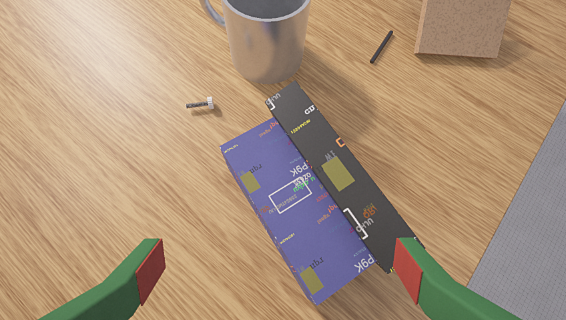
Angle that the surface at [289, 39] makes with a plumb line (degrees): 0
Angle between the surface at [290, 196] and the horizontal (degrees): 0
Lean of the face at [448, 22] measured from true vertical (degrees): 53
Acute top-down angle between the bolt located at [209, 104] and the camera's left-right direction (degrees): 11
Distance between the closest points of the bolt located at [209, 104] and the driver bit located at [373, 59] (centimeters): 17.5
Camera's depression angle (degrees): 69
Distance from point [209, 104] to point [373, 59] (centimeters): 18.3
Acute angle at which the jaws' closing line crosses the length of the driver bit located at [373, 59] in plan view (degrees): 57
